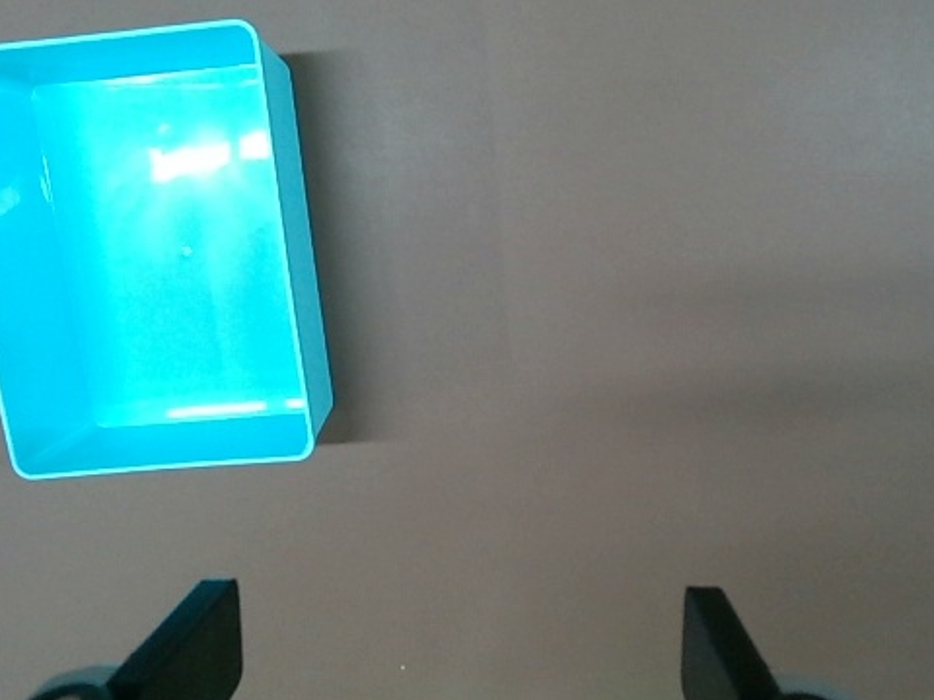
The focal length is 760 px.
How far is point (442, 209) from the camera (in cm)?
64.0
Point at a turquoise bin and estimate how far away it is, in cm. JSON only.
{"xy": [125, 175], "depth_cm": 63.9}
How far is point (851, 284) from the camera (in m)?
0.644
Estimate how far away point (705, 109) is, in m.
0.619
